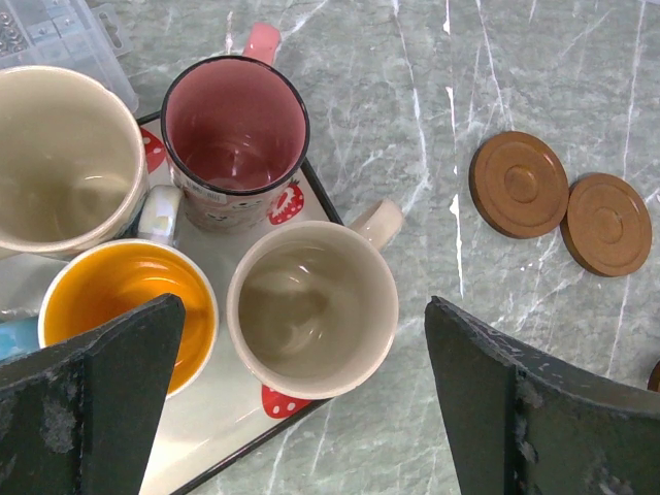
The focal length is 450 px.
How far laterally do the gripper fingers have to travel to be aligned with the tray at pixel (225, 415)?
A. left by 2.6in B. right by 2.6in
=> A. left by 2.6in
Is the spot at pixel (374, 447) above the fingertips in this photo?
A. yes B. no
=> B. no
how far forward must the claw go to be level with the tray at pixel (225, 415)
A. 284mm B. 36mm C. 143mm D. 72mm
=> B. 36mm
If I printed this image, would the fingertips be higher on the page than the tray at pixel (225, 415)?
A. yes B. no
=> A. yes
